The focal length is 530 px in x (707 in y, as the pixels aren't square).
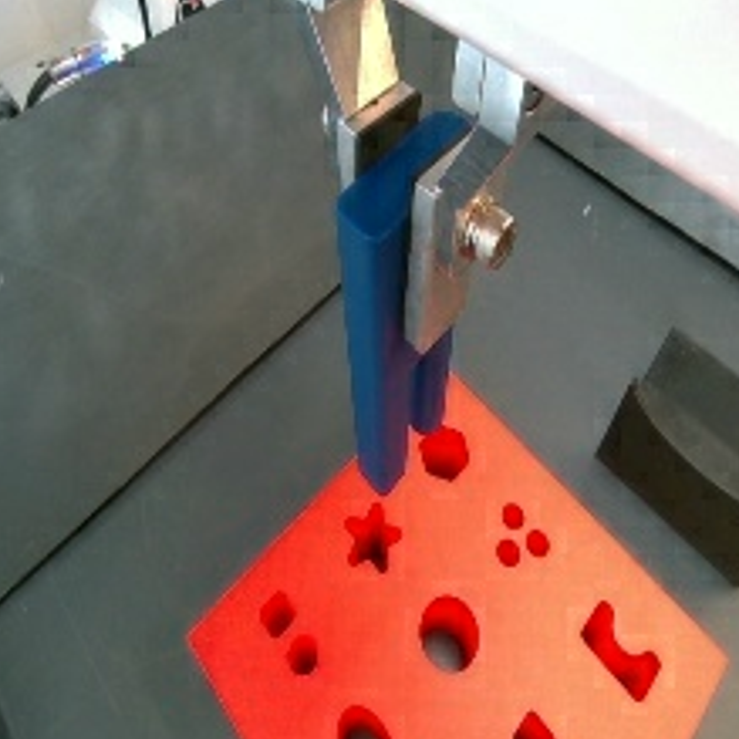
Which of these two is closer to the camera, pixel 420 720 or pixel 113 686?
pixel 420 720

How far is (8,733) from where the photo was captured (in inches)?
13.09

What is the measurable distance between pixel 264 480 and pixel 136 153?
214 mm

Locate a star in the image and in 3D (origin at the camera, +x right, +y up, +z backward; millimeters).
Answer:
(379, 541), at (7, -91, -369)

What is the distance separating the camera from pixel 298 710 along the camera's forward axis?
294 millimetres

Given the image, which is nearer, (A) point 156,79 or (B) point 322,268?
(A) point 156,79

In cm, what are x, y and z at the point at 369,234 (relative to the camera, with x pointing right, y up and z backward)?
(0.0, 2.3, -12.3)

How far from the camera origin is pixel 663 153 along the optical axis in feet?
0.227

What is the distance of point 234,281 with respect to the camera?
45.1 centimetres

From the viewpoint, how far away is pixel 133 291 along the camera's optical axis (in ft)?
1.342

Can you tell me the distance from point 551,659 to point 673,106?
11.53 inches

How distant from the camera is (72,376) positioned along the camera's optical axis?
38.8 centimetres

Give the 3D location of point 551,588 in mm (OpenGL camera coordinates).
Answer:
(114, -103, -325)

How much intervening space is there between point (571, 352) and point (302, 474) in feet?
0.832

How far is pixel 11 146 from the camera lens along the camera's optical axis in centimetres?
36.2

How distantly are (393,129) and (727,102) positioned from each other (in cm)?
8.6

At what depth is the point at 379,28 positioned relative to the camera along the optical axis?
0.126 metres

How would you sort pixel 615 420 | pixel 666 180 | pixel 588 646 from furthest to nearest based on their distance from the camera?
pixel 666 180 > pixel 615 420 > pixel 588 646
